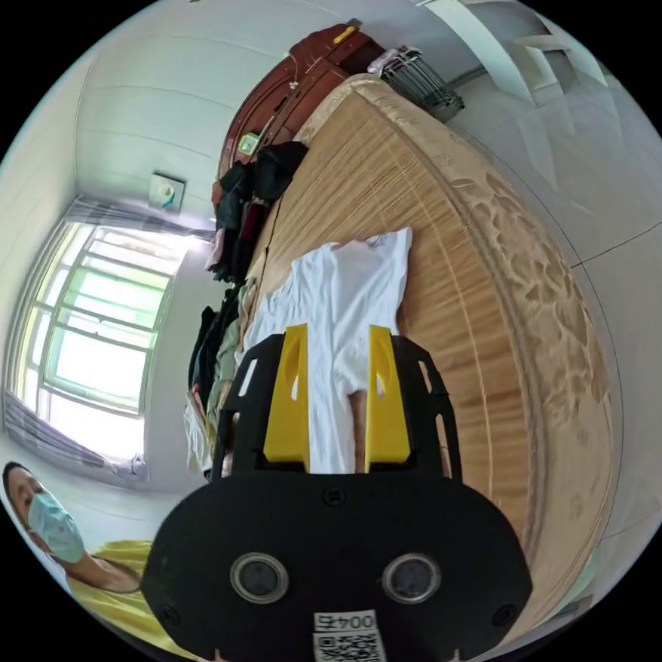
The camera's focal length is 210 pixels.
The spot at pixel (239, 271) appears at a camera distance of four feet.
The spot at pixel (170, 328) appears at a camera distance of six feet.
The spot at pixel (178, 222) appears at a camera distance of six feet.
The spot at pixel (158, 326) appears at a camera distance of six feet.
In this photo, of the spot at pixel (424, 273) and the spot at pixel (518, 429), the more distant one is the spot at pixel (424, 273).
